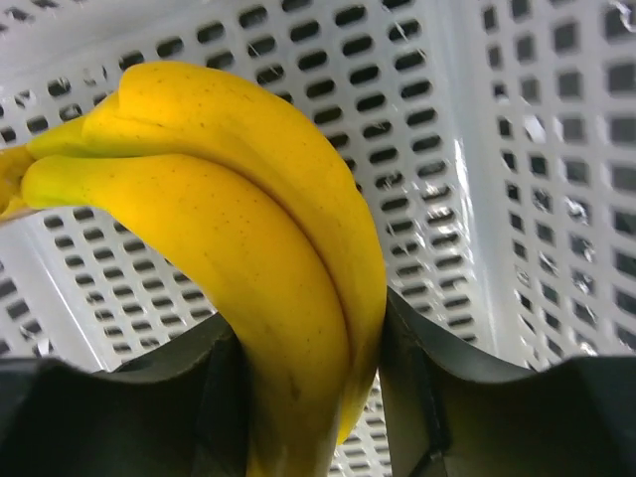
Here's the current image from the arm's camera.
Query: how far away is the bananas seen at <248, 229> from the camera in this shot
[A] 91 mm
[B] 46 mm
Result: [A]
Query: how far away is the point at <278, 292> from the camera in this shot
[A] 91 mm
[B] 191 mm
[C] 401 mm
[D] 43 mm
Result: [A]
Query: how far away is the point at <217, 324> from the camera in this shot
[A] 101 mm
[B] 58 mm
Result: [A]
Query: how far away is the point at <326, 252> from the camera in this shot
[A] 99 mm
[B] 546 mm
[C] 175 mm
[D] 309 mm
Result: [A]
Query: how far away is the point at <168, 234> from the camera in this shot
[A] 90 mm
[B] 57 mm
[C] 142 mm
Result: [A]
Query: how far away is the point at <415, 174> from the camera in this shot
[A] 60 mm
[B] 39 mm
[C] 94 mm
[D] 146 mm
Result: [D]
